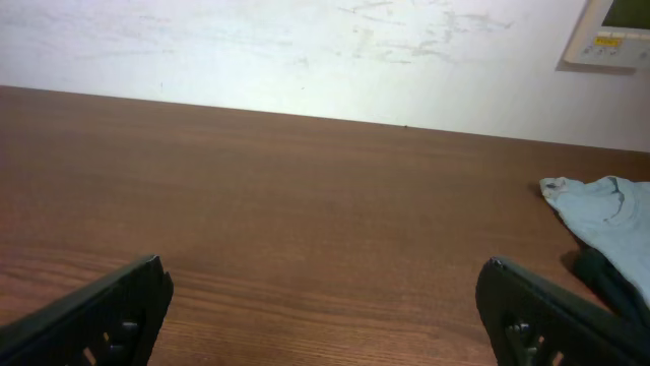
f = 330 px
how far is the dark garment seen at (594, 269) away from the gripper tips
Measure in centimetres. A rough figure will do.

37 cm in a straight line.

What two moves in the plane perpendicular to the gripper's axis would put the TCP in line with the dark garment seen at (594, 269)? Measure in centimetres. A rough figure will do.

Move 27 cm to the right and 15 cm down.

